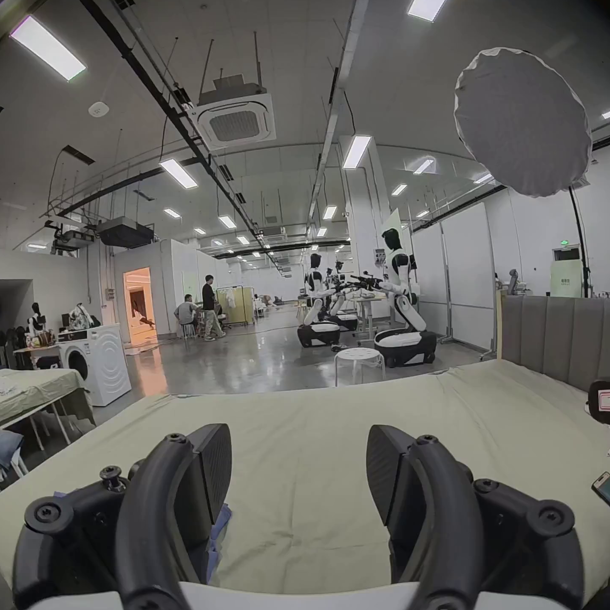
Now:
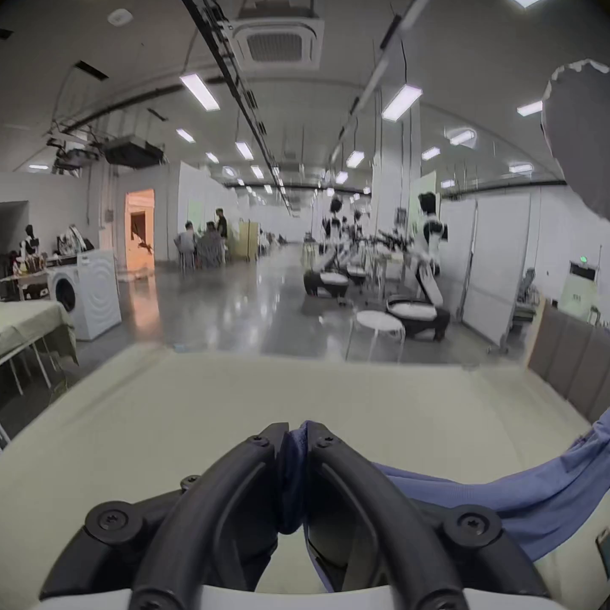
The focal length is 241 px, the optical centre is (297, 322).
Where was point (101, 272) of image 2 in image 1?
[109, 344]
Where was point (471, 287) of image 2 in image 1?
[454, 305]
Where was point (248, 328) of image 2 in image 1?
[255, 385]
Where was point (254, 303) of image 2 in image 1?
[259, 364]
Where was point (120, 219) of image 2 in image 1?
[120, 297]
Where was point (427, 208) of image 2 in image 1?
[392, 243]
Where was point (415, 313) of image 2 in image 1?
[401, 342]
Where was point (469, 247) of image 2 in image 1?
[444, 268]
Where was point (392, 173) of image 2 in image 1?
[365, 217]
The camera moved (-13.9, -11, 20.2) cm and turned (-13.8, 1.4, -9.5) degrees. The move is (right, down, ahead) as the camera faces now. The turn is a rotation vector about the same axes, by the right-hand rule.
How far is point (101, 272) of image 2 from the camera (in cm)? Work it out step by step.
In image 1: (109, 344)
Lens distortion: too large to triangulate
Estimated depth ~ 188.2 cm
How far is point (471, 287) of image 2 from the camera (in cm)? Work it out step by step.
In image 1: (454, 305)
Lens distortion: too large to triangulate
Estimated depth ~ 280.2 cm
